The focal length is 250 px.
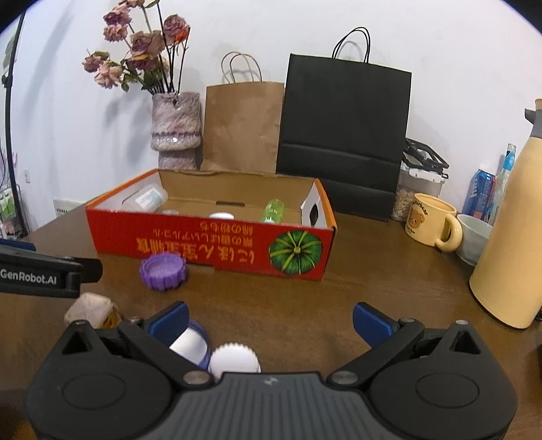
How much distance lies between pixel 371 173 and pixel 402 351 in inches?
18.38

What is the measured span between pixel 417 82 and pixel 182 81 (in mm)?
622

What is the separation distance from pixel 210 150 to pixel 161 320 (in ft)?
1.900

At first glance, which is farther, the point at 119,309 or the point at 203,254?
the point at 203,254

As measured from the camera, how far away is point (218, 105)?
0.543m

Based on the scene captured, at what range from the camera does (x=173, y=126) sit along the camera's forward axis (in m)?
0.518

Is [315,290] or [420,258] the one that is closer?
[315,290]

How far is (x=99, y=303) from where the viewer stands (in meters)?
0.183

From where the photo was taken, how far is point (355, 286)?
0.296 meters

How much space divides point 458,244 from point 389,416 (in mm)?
436

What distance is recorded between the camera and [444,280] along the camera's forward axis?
0.318 meters

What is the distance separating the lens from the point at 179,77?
20.58 inches

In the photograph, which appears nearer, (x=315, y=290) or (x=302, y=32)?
(x=315, y=290)

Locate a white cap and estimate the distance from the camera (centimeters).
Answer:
(234, 359), 17.6 centimeters

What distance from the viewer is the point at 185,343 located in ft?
0.649

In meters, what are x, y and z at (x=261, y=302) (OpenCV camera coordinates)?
(-0.011, 0.060, 0.261)

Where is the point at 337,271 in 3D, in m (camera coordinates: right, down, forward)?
(0.085, 0.036, 0.323)

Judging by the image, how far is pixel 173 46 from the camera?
35.8cm

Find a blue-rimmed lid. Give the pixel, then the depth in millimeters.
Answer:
(191, 340), 202 millimeters
